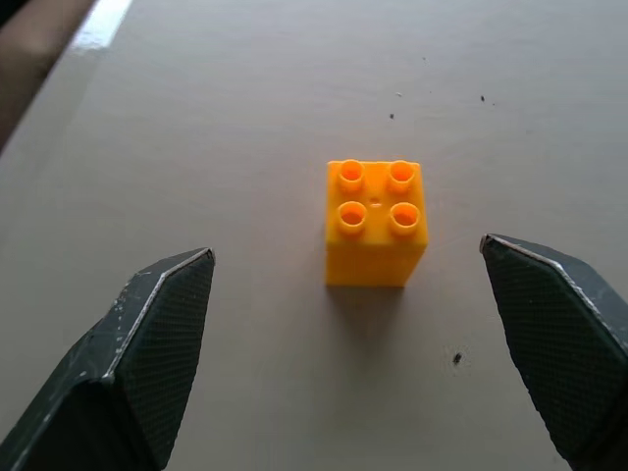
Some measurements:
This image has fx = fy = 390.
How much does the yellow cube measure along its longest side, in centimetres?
4.8 cm
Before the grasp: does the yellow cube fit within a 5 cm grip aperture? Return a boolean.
true
